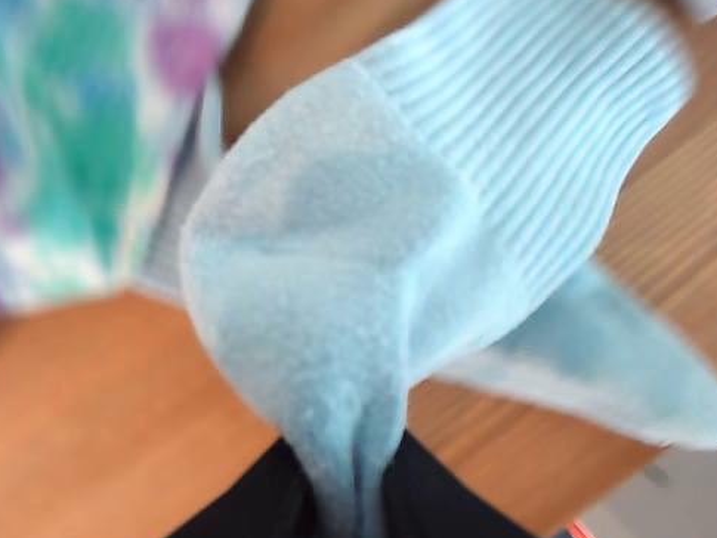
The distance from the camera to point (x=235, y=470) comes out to 21.4 cm.
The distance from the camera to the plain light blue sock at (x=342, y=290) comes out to 12.8 cm.
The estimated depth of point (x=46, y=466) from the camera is 20.4 cm.
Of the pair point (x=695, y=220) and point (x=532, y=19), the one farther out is point (x=695, y=220).
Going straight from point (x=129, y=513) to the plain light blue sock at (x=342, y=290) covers 13.1 cm.
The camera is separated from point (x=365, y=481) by 10.2 cm.
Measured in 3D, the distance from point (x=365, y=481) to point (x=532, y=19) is 14.8 cm.
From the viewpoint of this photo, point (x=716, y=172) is 22.8 cm away.
